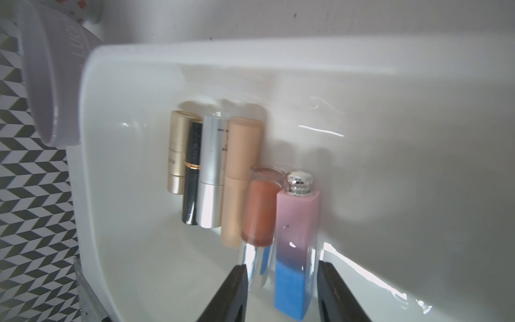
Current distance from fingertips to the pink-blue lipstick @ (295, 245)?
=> 16 millimeters
